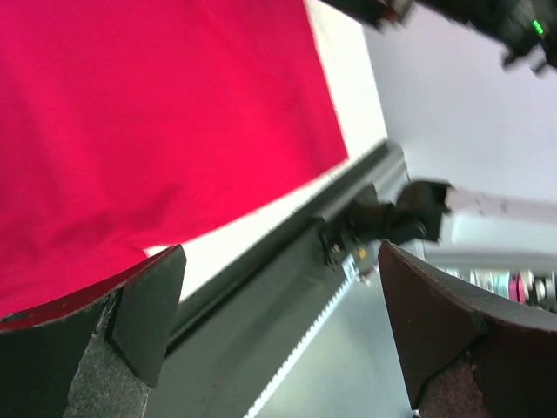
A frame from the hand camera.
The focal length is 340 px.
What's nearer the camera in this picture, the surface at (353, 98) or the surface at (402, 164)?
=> The surface at (353, 98)
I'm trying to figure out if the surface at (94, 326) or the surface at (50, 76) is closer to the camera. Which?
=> The surface at (94, 326)
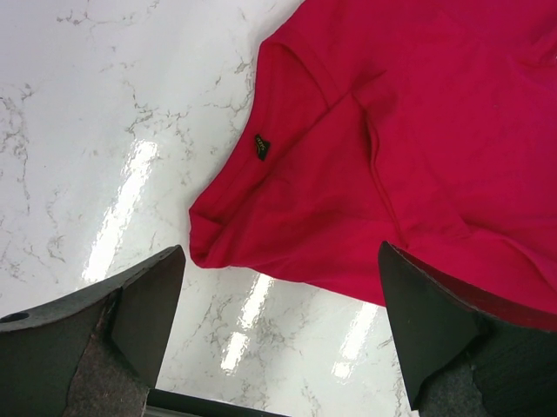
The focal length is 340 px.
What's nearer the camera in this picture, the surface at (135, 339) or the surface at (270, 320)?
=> The surface at (135, 339)
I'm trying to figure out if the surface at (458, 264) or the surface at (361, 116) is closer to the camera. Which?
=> The surface at (361, 116)
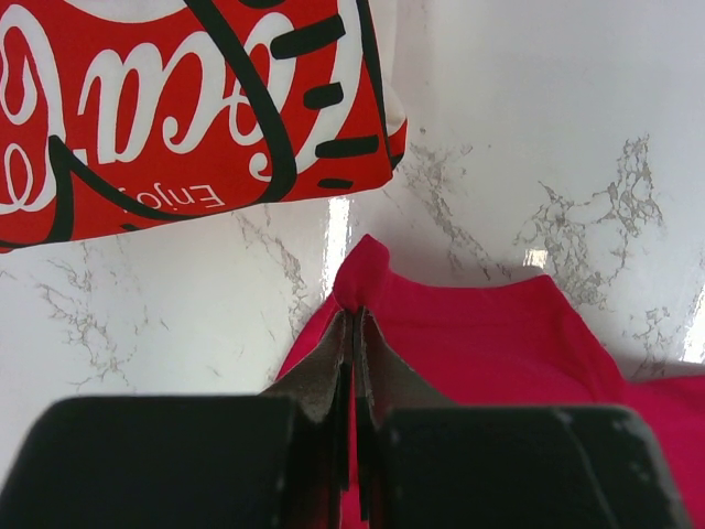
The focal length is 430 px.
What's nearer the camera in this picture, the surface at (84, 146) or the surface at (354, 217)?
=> The surface at (84, 146)
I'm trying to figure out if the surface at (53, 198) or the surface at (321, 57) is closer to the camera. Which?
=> The surface at (321, 57)
